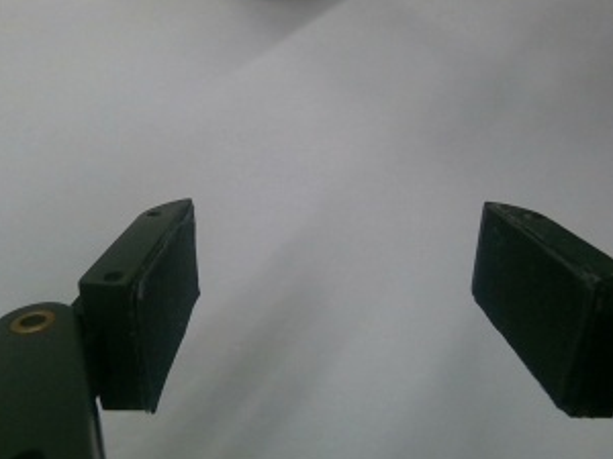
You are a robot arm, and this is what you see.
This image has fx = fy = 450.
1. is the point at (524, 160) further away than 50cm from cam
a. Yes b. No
b
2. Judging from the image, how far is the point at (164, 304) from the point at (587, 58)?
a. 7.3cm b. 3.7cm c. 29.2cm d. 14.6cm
c
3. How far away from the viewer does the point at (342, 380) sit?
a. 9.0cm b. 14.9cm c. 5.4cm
b
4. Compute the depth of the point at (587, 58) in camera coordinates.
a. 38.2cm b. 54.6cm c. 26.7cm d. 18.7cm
c
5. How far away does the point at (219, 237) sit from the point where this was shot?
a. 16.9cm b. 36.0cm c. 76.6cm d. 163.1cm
a
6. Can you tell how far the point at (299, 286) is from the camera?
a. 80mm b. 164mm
b
